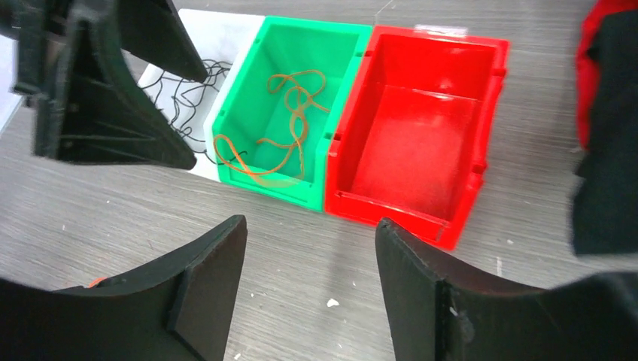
Am I, at my fingertips, closer than 40 cm to the red rectangular plastic bin at x=421, y=144? (Y/N)
Y
